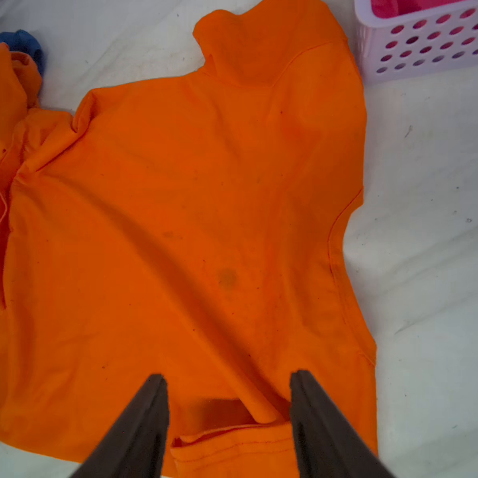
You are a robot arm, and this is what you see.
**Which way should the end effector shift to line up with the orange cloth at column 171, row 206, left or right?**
left

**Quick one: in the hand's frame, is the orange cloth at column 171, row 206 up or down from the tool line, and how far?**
down: 1.0 inches

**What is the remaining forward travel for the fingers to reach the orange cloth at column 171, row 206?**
9.2 inches

